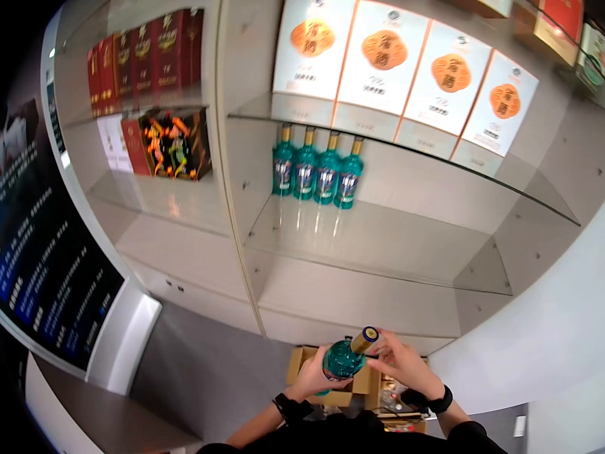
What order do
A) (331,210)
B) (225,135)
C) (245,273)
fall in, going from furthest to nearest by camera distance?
(331,210)
(245,273)
(225,135)

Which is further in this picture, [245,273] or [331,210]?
[331,210]

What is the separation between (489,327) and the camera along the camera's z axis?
693 mm

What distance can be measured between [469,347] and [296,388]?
93.1 centimetres

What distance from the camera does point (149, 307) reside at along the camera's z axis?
151.6cm

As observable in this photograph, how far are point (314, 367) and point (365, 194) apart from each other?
2.136ft

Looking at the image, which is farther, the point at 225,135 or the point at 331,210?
the point at 331,210

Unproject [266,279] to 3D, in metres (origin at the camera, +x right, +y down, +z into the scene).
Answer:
(-0.165, 0.235, 1.022)

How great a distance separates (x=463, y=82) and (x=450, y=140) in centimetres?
17.8

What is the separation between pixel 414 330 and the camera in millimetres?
1031

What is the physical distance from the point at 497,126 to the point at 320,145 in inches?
22.64

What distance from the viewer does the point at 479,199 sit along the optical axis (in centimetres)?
75.3

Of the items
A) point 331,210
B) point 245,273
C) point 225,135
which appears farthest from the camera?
point 331,210

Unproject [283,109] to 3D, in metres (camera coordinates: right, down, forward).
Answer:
(-0.061, -0.324, 0.588)

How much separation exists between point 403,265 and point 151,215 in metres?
1.457

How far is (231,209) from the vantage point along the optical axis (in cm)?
57.9

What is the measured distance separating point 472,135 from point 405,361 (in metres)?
0.599

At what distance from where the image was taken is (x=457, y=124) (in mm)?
484

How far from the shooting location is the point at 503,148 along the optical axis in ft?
1.565

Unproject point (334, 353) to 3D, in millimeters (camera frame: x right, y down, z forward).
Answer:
(55, 240, 393)

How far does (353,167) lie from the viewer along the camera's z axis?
734 mm

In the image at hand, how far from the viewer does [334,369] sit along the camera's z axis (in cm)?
38.1
